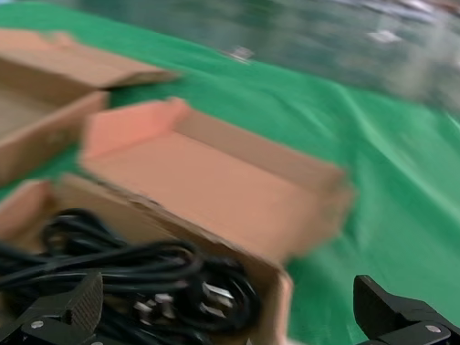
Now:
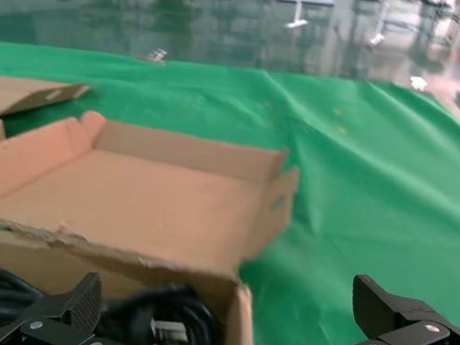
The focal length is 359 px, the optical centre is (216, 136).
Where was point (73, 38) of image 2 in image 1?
[160, 18]
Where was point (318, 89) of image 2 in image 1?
[390, 112]
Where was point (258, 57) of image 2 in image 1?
[337, 64]
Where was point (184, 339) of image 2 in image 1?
[227, 304]
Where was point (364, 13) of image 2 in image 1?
out of view
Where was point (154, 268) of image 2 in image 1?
[214, 243]
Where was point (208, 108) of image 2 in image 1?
[280, 112]
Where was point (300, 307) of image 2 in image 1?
[332, 307]
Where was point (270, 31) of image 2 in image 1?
[354, 39]
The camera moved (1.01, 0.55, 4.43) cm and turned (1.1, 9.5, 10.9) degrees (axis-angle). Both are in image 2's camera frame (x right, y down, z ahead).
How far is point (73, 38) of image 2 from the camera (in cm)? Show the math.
In image 1: (160, 18)
Lens distortion: small
Without the rotation = (160, 18) rotated by (-1.1, -9.5, -10.9) degrees = (76, 39)
Parallax in x = 76 − 73 = 3 px, too small to triangulate
Depth ≈ 327.3 cm
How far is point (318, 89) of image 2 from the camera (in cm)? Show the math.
In image 1: (390, 112)
Lens distortion: small
Without the rotation = (390, 112) rotated by (-1.1, -9.5, -10.9) degrees = (315, 95)
Parallax in y = 95 − 89 = 6 px, too small to triangulate
Depth ≈ 63.9 cm
